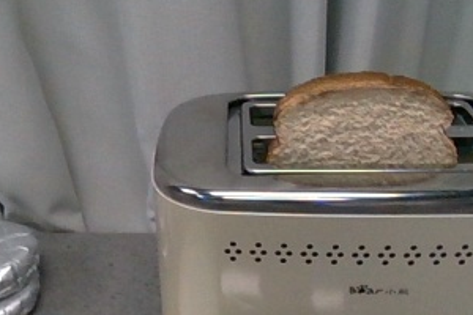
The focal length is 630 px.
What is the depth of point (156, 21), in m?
0.515
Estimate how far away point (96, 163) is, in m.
0.627
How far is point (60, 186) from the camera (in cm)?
61.6
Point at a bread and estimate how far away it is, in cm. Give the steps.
Pixel: (366, 120)
Edge pixels: (275, 120), (451, 120)
Size in pixels = 451 - 275 = 176 px
Real size: about 9.2 cm
Distance from the camera = focal length * real size / size in pixels = 630 * 9.2 / 176 = 32.9 cm
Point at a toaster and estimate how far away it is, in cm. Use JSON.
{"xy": [412, 287], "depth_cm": 34.3}
